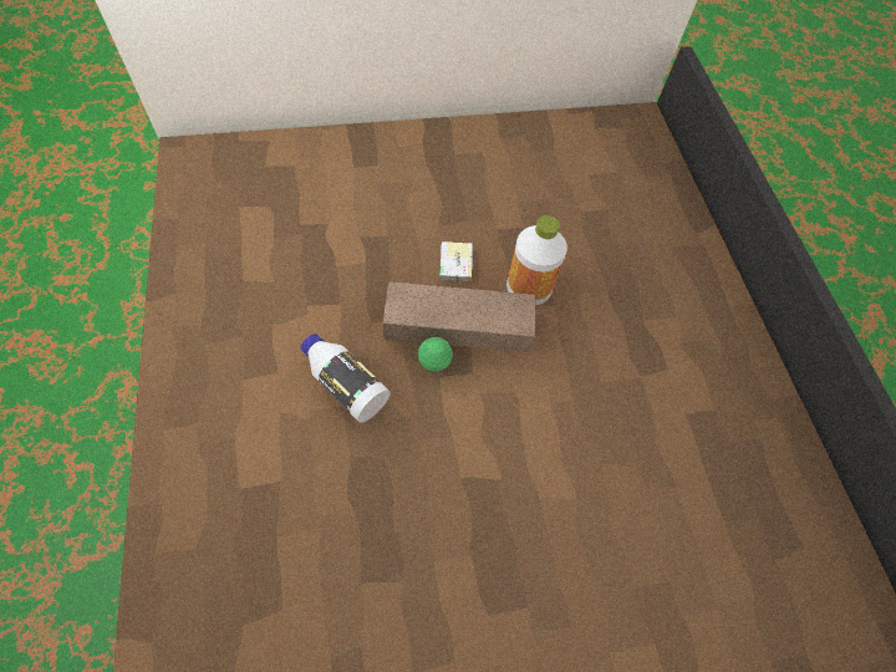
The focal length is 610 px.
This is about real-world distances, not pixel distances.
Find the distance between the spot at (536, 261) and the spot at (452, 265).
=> 15.2 cm
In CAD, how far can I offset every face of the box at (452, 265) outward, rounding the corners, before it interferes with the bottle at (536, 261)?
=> 5.4 cm
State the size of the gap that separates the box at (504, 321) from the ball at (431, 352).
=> 0.5 cm
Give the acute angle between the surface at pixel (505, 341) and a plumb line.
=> 0°
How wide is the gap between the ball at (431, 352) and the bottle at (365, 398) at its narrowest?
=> 6.1 cm
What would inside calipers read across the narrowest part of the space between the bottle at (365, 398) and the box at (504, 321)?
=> 5.7 cm
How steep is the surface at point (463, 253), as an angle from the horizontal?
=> 0°
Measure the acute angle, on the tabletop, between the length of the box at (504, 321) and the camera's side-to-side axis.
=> 4°
